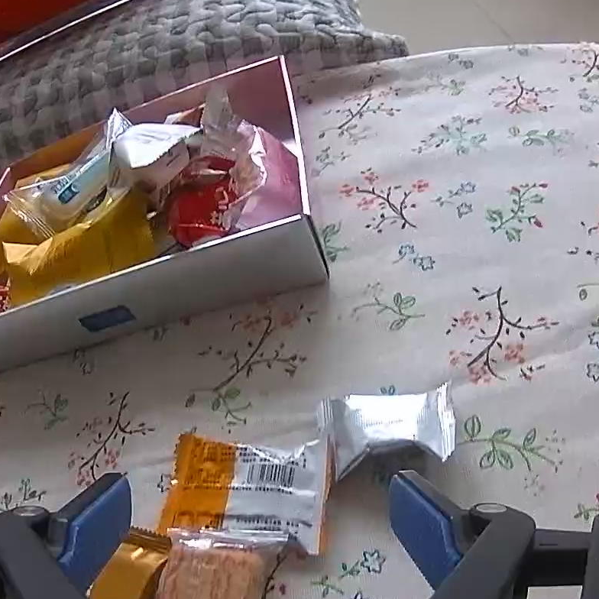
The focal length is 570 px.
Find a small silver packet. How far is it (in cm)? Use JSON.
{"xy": [364, 425], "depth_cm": 22.2}
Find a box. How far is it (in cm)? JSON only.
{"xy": [279, 257], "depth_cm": 28.0}
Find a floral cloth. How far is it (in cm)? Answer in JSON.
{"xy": [538, 236], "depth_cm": 27.1}
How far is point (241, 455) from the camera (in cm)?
23.7
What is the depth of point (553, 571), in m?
0.08
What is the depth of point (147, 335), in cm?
31.7
